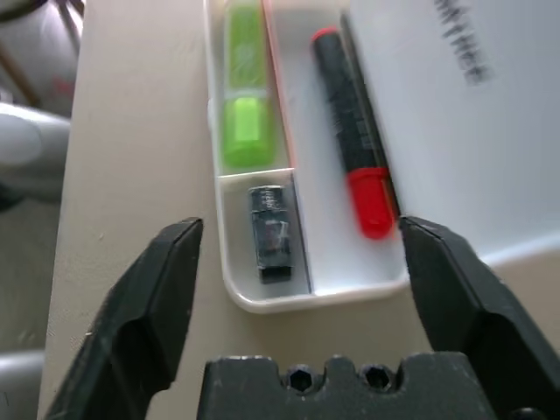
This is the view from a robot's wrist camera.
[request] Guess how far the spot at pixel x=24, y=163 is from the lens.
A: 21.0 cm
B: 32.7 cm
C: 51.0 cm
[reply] B
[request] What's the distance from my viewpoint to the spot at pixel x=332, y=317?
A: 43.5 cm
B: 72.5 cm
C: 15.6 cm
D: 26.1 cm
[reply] C
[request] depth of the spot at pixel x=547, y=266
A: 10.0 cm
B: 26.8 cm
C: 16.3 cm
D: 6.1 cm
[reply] C
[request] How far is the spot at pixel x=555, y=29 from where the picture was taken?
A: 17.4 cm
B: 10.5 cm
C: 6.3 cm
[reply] B
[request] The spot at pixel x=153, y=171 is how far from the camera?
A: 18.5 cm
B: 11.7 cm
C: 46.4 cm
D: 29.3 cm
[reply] A
